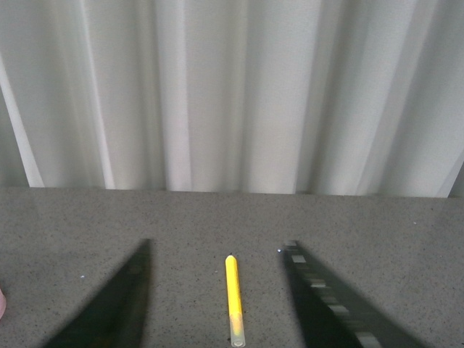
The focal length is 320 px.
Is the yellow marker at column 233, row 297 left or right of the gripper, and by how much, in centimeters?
right: 4.4cm
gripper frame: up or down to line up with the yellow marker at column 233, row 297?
down
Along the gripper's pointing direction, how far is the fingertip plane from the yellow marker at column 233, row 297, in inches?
7.4in
